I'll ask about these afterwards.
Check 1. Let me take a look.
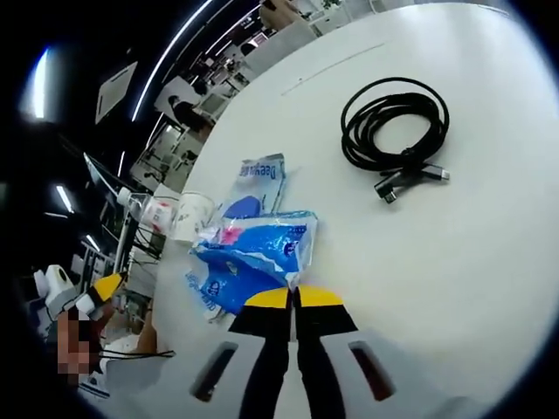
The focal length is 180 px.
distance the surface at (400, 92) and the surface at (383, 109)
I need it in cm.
4.6cm
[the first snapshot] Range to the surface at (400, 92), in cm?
16.2cm
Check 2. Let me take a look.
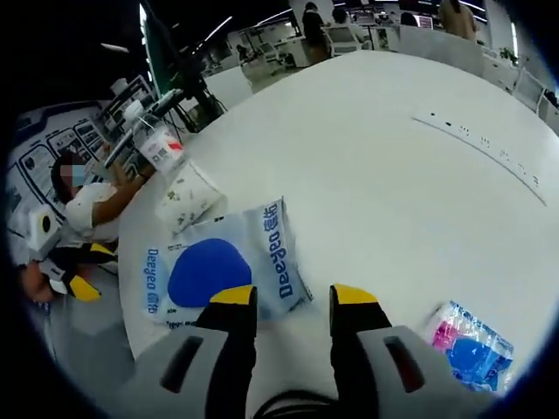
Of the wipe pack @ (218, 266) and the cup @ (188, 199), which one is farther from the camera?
the cup
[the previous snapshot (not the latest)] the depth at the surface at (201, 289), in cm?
18.6cm
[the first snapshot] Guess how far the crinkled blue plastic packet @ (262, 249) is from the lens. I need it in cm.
13.7cm
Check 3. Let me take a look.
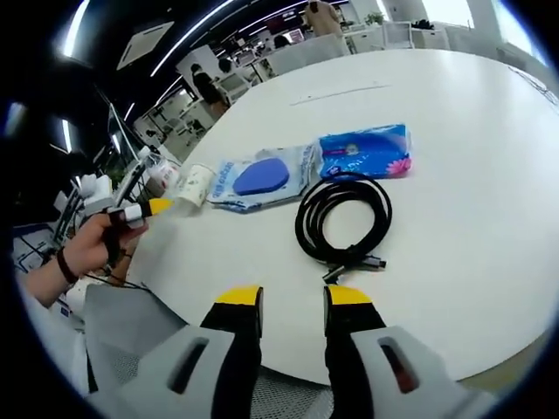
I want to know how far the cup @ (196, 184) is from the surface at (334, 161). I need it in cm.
26.3cm
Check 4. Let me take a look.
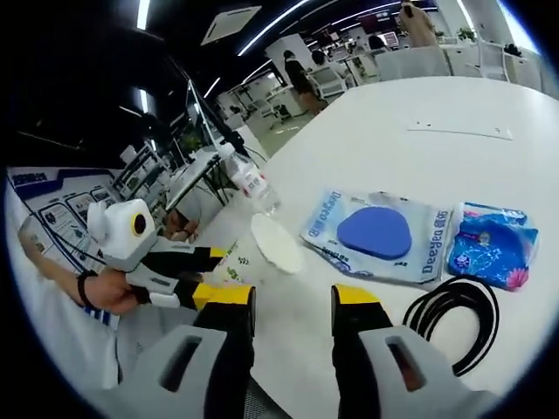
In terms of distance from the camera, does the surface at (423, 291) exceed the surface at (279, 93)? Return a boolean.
false
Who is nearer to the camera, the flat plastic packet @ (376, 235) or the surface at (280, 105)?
the flat plastic packet @ (376, 235)
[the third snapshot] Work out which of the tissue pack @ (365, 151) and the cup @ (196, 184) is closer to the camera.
the tissue pack
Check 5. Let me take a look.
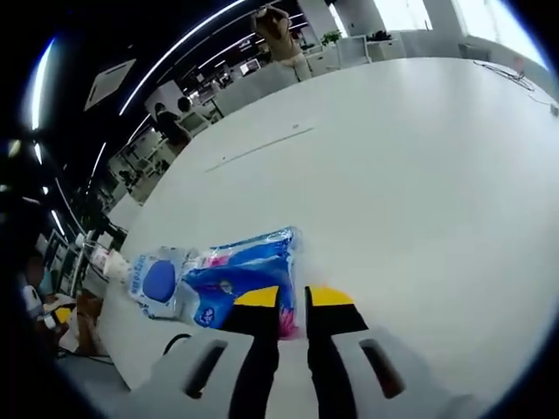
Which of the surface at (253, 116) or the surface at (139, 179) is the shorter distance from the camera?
the surface at (253, 116)
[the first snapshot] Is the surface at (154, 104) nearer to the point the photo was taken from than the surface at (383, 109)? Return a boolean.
false
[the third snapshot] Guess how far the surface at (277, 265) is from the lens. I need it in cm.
20.8cm
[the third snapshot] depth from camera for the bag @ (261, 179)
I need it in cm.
30.2cm
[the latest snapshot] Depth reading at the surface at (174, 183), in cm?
59.5cm
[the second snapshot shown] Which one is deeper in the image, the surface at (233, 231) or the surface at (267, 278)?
the surface at (233, 231)
